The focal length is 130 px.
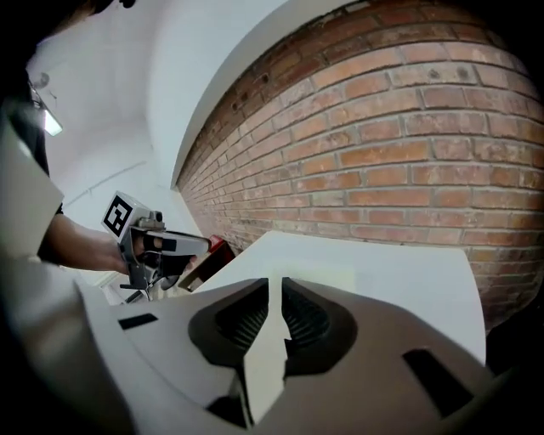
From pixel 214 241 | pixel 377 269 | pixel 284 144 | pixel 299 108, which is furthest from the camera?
pixel 214 241

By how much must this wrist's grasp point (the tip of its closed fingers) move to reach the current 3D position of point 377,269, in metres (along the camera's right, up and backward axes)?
(0.295, -0.094, -0.179)

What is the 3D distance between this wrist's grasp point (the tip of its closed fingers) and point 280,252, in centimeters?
42.6

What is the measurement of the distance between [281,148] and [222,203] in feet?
2.363

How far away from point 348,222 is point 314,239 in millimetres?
160

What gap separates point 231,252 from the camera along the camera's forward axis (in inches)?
55.32

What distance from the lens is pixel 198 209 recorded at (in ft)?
5.323

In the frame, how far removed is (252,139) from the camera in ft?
1.597

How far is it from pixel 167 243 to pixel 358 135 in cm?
46.9

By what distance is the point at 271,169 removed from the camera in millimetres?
506

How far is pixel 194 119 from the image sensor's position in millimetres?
478

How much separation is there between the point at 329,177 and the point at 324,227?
192mm

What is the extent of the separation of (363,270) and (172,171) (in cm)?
172.4

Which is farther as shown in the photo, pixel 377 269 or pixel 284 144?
pixel 284 144

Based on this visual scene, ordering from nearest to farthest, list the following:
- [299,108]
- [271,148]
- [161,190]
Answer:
1. [299,108]
2. [271,148]
3. [161,190]

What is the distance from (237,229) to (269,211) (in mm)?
484

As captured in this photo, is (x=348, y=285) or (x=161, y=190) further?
(x=161, y=190)

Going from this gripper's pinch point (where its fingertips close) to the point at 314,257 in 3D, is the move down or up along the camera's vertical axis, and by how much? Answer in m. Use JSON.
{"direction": "down", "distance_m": 0.090}

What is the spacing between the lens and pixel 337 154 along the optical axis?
0.319 m

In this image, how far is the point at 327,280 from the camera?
334 millimetres

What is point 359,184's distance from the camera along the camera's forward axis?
32.0 cm

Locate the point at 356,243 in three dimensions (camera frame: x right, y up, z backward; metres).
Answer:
(0.286, -0.091, -0.397)

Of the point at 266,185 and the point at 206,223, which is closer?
the point at 266,185

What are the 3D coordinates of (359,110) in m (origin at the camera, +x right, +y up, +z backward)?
(0.209, 0.262, -0.227)

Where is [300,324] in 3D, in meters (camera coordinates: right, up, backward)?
(0.020, -0.082, -0.080)

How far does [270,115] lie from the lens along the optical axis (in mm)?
384

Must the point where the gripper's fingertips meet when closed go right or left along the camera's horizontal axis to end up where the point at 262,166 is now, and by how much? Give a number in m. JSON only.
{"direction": "left", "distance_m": 0.043}
